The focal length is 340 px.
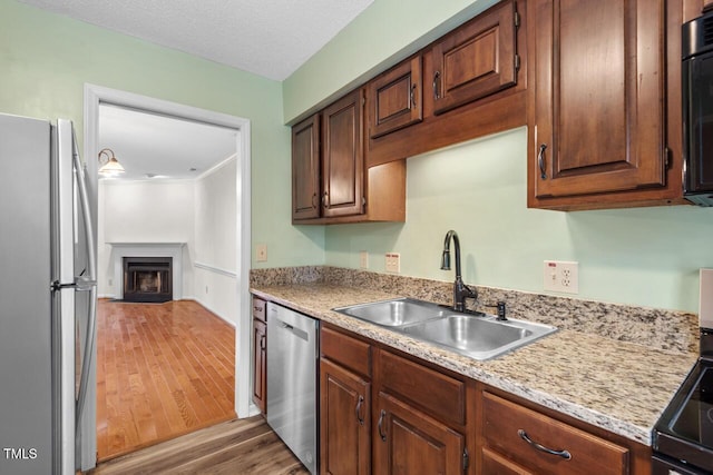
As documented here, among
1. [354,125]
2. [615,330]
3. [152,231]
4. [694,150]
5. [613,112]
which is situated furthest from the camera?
[152,231]

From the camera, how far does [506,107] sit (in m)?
1.22

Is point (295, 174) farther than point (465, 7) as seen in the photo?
Yes

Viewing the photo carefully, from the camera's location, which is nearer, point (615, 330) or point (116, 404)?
point (615, 330)

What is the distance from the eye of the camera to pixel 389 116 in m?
1.71

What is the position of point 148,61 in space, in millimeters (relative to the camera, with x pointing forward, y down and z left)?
(2043, -1064, 1256)

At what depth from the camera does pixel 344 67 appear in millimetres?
1925

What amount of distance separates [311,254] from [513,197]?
1.63m

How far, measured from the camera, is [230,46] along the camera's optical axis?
2090mm

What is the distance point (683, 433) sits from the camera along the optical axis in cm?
62

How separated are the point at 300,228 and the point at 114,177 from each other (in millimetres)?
5692

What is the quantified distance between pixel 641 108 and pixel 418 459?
1247 millimetres

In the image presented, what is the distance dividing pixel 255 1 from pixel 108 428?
273 centimetres

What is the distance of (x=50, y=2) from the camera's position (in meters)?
1.72

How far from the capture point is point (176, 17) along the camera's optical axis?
5.97ft

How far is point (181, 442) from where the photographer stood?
6.80ft

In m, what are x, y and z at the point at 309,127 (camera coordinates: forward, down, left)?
(2.39, -0.78, 0.34)

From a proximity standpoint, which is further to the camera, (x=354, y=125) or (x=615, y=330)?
(x=354, y=125)

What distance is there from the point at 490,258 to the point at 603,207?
52 cm

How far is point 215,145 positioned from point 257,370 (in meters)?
3.05

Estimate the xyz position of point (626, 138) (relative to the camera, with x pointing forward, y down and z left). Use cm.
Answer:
(91, -27, -73)

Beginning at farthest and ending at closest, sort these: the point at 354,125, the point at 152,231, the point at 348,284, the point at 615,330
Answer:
the point at 152,231
the point at 348,284
the point at 354,125
the point at 615,330

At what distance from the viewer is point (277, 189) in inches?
101
